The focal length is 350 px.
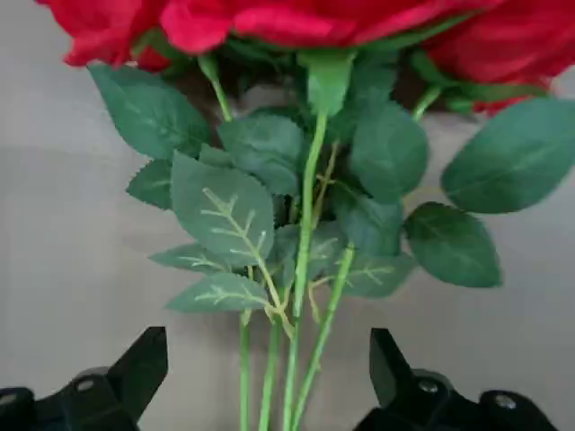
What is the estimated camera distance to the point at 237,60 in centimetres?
17.7

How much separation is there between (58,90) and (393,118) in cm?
17.7

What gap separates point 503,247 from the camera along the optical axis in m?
0.199

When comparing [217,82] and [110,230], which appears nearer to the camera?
[217,82]

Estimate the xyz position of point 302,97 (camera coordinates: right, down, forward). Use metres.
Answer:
(0.005, -0.051, 0.144)

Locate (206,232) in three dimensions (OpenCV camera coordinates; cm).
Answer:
(-3.3, 0.5, 14.1)

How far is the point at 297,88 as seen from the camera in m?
0.148

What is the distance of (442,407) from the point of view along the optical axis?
8.7 centimetres

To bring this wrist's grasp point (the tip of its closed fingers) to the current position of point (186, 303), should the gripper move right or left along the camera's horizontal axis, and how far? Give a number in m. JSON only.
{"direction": "left", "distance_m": 0.040}

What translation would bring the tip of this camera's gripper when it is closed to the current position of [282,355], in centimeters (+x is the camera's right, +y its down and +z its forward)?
(0.4, 2.9, 4.9)

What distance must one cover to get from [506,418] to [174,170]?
0.123m

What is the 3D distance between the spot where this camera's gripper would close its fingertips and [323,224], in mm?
55

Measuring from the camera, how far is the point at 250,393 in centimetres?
21.3

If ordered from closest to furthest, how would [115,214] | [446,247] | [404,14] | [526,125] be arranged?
[404,14]
[526,125]
[446,247]
[115,214]

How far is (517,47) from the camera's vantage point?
11.9 cm

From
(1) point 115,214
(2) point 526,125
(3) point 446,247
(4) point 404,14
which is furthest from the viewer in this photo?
(1) point 115,214

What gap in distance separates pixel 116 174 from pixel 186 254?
6.5cm

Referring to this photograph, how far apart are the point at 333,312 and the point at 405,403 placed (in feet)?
0.318

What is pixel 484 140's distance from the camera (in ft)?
0.442

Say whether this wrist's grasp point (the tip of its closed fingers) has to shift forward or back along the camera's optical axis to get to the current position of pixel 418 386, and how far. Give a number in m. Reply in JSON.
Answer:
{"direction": "back", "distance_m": 0.061}

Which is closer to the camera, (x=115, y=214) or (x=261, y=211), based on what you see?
(x=261, y=211)

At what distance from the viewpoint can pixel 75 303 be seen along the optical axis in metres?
0.205

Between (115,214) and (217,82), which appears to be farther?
(115,214)

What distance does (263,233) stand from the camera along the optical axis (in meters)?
0.147

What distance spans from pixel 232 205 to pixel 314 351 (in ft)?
0.350

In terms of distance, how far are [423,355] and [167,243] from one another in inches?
6.51

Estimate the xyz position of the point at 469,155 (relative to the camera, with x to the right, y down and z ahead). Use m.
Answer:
(0.073, -0.026, 0.140)
